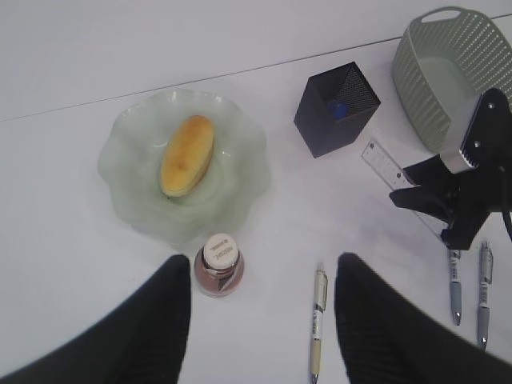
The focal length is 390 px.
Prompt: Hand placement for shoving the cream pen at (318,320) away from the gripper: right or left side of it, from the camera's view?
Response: left

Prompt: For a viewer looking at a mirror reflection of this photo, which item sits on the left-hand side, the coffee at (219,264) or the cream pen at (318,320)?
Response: the cream pen

